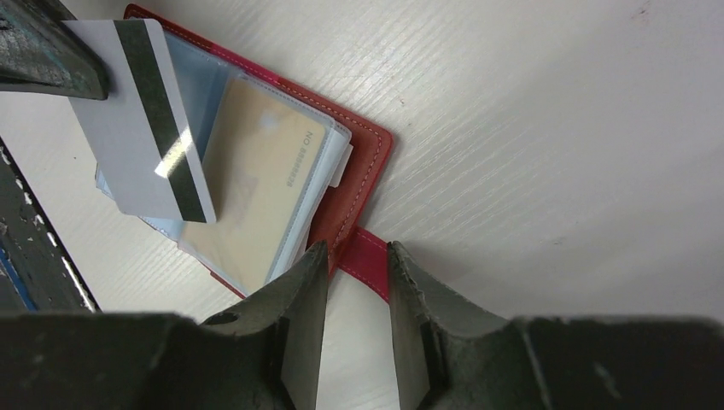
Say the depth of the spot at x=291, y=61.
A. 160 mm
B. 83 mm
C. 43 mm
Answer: A. 160 mm
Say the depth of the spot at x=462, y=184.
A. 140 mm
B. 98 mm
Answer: A. 140 mm
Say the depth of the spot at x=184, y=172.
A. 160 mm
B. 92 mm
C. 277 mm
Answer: A. 160 mm
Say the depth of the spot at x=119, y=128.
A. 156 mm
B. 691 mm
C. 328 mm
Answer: A. 156 mm
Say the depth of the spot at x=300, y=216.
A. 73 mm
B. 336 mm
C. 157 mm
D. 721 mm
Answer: C. 157 mm
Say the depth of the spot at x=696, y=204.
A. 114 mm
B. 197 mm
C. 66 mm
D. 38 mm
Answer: A. 114 mm
